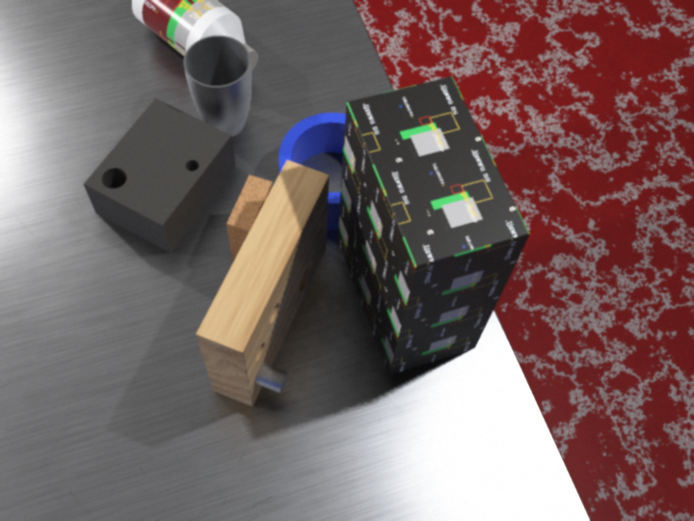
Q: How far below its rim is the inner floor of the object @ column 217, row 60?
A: Approximately 87 millimeters
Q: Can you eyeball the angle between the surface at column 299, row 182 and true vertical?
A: Approximately 90°
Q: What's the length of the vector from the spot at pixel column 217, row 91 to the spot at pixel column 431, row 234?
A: Approximately 289 millimeters
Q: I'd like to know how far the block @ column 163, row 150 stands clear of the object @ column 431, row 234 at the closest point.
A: Approximately 123 millimeters
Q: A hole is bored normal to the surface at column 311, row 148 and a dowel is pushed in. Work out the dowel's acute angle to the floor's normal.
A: Approximately 90°
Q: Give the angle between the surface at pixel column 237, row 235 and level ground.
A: Approximately 90°
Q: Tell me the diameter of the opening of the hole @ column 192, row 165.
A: Approximately 12 millimeters
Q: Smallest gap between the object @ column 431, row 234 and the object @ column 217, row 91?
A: Approximately 140 millimeters
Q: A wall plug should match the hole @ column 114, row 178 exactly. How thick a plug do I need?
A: Approximately 22 millimeters
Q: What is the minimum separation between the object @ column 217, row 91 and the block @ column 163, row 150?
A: Approximately 10 millimeters
